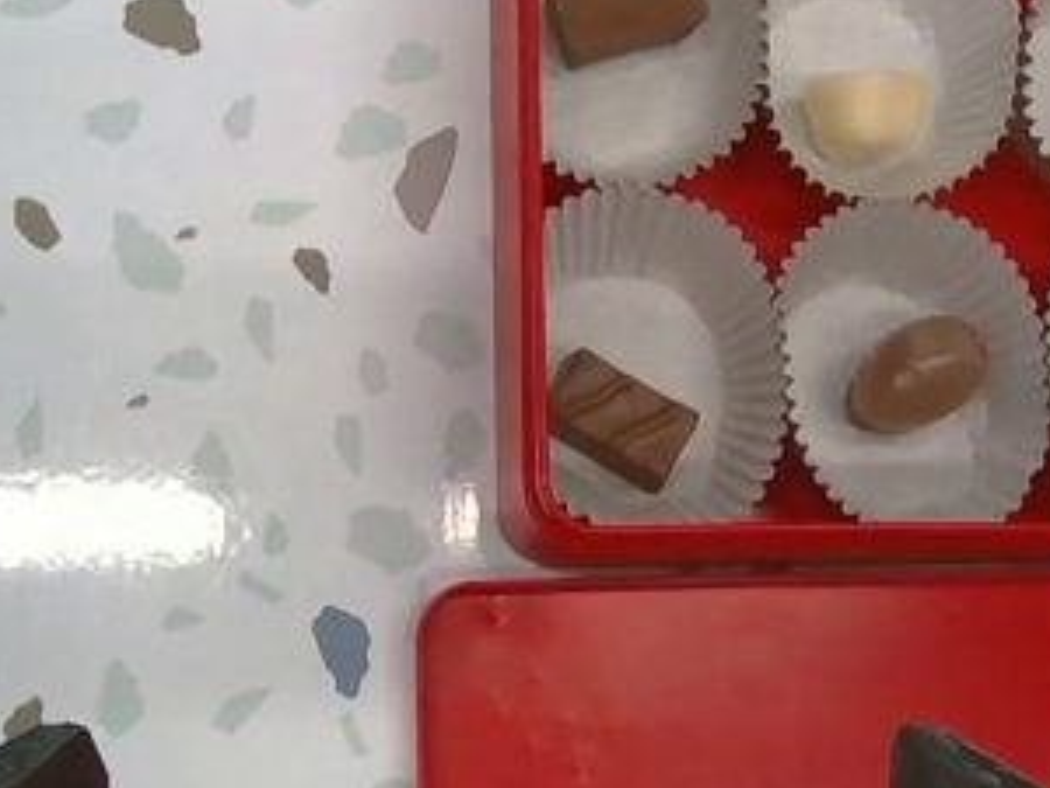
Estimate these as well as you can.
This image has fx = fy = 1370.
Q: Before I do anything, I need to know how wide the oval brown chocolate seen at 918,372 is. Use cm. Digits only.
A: 2.4
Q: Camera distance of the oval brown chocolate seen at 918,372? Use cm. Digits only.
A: 32.4
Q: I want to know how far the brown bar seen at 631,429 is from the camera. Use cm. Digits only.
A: 31.7
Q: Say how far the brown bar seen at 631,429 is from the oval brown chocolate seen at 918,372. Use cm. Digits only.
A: 7.0
